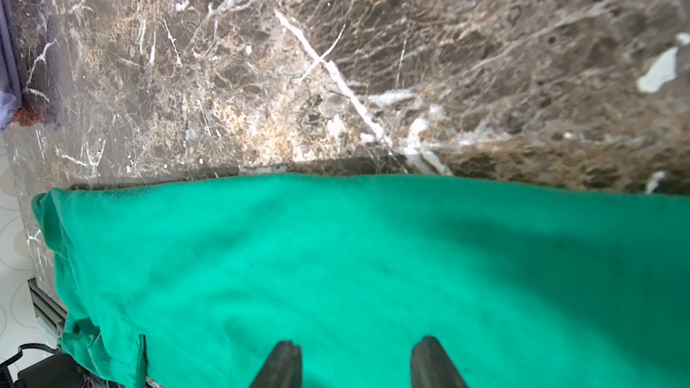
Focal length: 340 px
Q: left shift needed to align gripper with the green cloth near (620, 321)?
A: nope
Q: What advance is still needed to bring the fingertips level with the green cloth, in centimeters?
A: The green cloth: 0.9cm.
